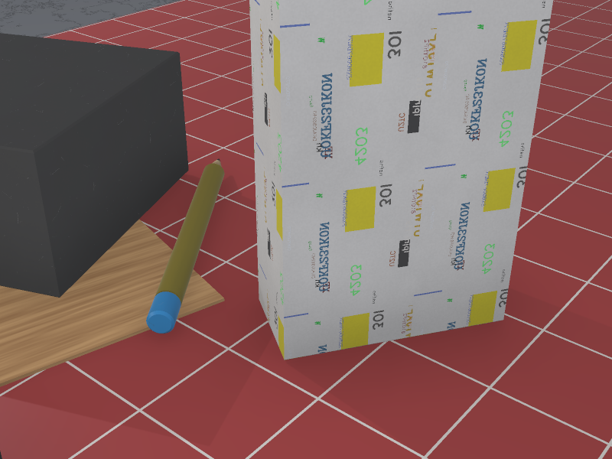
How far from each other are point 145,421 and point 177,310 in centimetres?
5.2

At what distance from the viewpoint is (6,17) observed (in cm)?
317.5

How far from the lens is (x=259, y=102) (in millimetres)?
271

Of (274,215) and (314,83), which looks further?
(274,215)

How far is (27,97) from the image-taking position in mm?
337

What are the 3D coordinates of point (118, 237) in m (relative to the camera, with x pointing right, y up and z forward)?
(-0.084, -0.004, 0.361)

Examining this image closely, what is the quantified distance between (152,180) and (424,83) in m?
0.17

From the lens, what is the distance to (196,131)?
47.4 centimetres

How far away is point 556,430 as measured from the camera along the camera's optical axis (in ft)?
0.86

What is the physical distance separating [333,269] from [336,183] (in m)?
0.03

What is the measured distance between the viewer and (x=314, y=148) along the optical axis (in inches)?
9.95

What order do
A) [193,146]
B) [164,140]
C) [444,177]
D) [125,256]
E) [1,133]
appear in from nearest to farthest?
[444,177] → [1,133] → [125,256] → [164,140] → [193,146]

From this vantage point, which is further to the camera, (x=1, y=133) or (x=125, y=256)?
(x=125, y=256)

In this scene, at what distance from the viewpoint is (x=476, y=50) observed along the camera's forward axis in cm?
25.2

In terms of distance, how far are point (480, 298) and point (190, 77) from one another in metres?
0.32

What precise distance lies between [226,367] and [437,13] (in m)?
0.14

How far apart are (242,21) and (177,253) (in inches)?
15.20

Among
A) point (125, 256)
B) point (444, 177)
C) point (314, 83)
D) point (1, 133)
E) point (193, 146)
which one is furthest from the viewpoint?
point (193, 146)

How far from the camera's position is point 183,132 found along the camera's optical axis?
16.16 inches

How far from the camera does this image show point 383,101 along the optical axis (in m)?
0.25

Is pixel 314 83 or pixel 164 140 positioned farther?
pixel 164 140

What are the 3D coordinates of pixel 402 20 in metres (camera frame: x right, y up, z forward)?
(0.029, 0.062, 0.240)

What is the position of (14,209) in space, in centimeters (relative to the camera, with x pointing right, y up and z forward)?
(-11.1, 0.7, 30.7)
